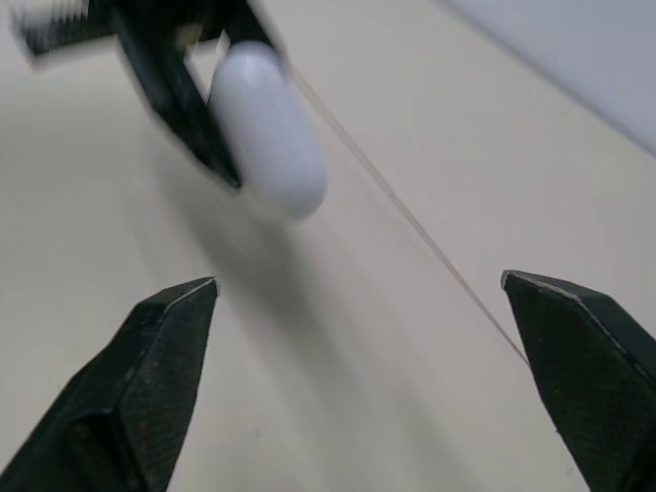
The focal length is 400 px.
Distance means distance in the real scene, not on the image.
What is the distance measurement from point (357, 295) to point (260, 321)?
2.33 inches

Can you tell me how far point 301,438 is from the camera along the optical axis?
17.4 centimetres

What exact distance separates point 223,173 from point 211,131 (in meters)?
0.01

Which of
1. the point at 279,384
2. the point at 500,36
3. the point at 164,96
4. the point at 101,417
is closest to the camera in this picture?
the point at 101,417

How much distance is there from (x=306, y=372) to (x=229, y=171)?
0.360ft

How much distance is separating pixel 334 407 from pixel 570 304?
0.14m

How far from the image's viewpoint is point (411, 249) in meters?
0.27

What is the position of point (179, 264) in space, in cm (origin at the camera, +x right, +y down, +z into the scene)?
(-8.0, 0.9, 21.8)

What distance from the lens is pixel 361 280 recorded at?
0.24m

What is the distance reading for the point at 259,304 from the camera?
21.4 centimetres

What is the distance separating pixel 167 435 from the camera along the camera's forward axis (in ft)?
0.23

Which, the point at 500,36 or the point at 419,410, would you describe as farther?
the point at 500,36

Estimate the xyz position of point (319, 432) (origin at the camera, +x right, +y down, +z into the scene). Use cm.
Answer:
(-0.3, 8.2, 17.8)

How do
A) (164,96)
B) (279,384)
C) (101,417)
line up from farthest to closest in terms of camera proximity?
1. (279,384)
2. (164,96)
3. (101,417)

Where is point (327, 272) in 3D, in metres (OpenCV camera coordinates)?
(0.000, 0.014, 0.240)

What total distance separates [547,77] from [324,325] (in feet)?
1.75

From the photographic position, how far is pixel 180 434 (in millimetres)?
76

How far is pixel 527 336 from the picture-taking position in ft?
0.30

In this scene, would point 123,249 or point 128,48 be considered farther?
point 123,249

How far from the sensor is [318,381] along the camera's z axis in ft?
0.64

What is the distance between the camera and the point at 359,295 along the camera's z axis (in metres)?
0.23

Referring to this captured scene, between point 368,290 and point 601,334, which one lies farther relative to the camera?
point 368,290

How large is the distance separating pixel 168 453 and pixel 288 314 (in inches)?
5.72
